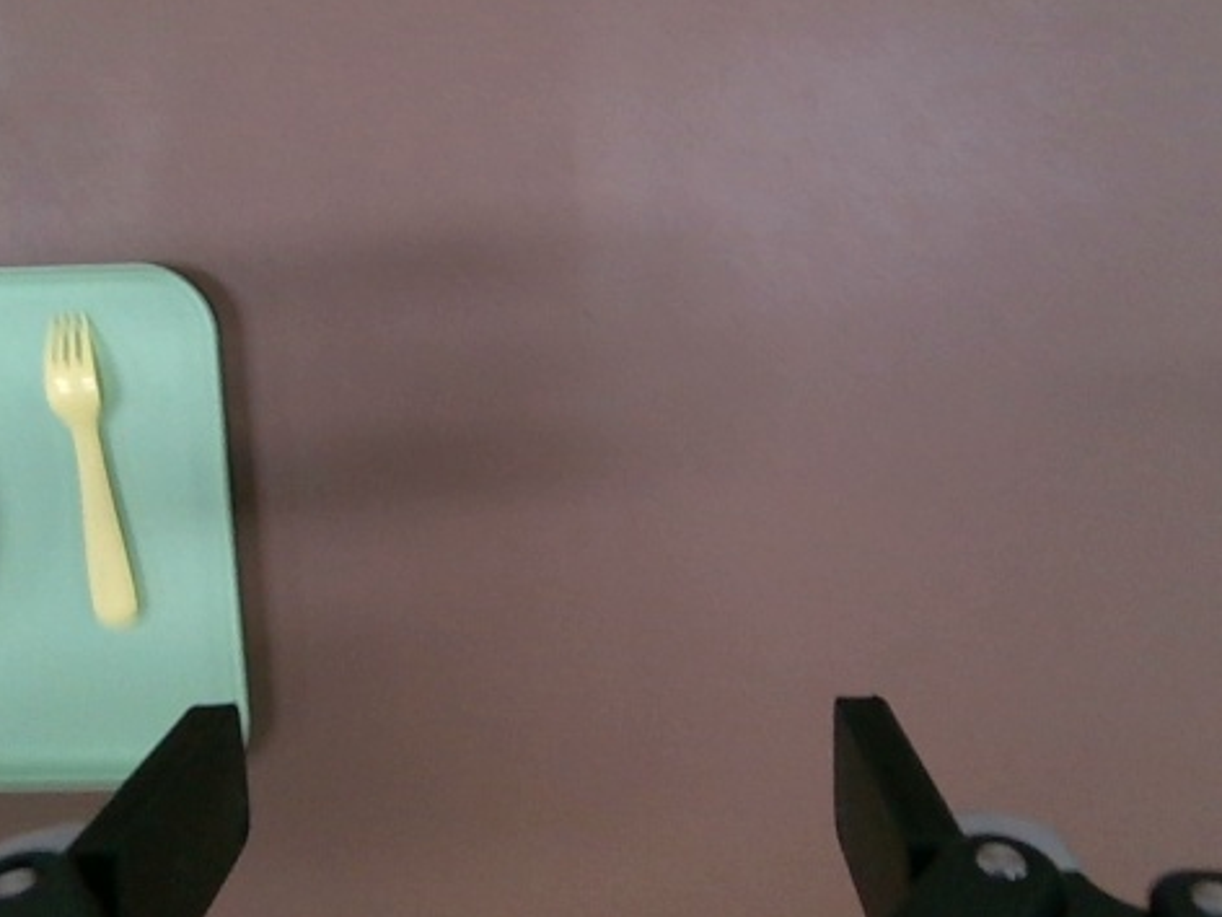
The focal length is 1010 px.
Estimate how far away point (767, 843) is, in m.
0.516
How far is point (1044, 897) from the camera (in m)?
0.098
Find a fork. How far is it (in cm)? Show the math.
Location: (68, 356)
Edges: (61, 317), (113, 629)
Size in pixels = √((113 − 61)² + (629 − 317)²) = 316 px
Physical size ≈ 15.9 cm
Depth = focal length × physical size ÷ size in pixels = 1010 × 15.9 ÷ 316 = 50.8 cm
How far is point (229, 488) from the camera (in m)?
0.498
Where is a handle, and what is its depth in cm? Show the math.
Location: (102, 532)
Edges: (85, 426), (119, 628)
Size in pixels = √((119 − 85)² + (628 − 426)²) = 205 px
Physical size ≈ 10.4 cm
Depth = focal length × physical size ÷ size in pixels = 1010 × 10.4 ÷ 205 = 51.2 cm
